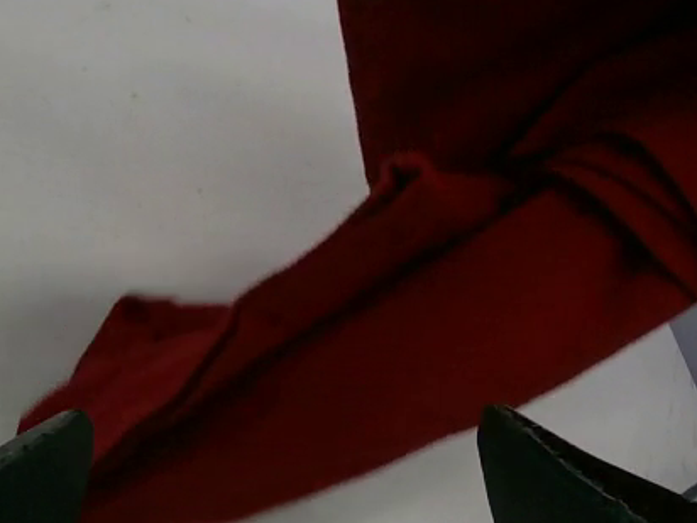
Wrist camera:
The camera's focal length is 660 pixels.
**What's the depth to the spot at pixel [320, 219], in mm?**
Around 462 millimetres

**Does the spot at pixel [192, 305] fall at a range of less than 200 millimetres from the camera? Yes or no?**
No

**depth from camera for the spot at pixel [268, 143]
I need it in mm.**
Around 461 millimetres

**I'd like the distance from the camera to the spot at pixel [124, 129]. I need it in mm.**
Around 391 millimetres

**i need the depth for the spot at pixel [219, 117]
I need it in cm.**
Around 44.3 centimetres

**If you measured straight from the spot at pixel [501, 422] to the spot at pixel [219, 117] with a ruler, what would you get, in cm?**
Around 35.3 centimetres

